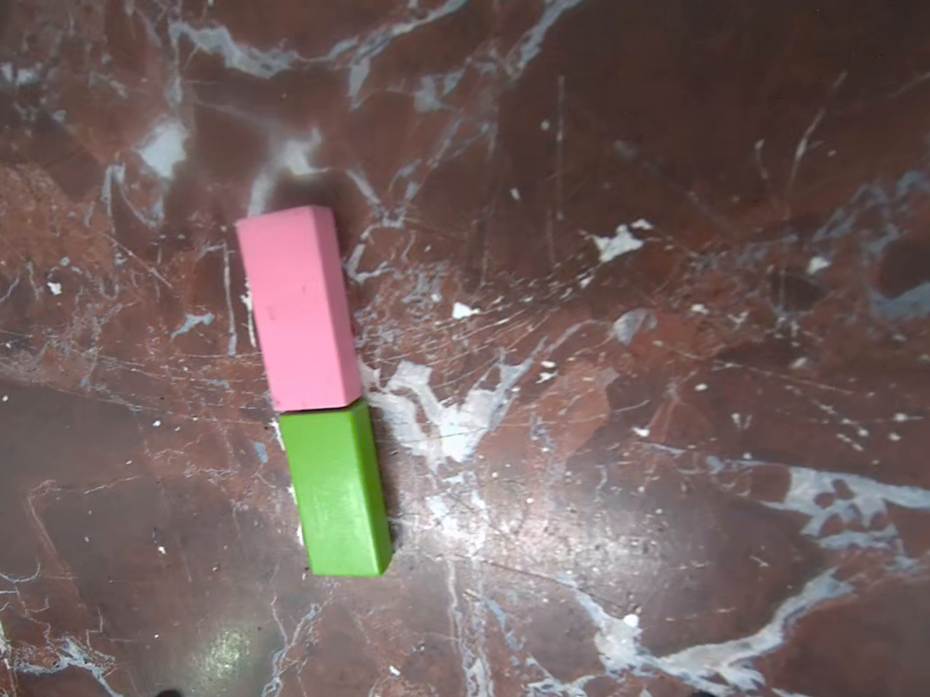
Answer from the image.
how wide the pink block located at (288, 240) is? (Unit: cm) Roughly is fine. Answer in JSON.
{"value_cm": 3}
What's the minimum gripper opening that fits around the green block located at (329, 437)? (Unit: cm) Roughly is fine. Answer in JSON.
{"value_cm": 3}
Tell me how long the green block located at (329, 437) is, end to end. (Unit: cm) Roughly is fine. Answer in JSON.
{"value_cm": 6}
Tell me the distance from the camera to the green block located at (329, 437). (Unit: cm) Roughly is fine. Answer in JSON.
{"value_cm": 18}
